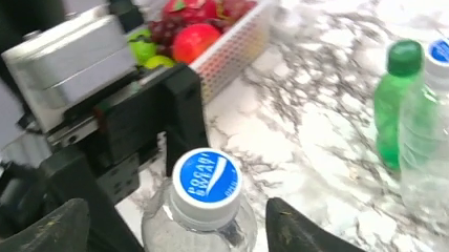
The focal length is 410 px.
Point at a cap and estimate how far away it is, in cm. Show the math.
Position in the image: (207, 182)
Edge pixels: (202, 229), (210, 148)
Span in the image = √((210 - 202)² + (229 - 148)²) = 81 px
True span ≈ 3.6 cm
Distance = focal length · true span / span in the image = 410 · 3.6 / 81 = 18.2 cm
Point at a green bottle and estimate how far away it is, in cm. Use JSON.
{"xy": [405, 54], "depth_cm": 36.9}
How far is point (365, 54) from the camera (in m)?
0.608
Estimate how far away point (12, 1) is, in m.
0.214
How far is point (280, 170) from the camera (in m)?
0.540
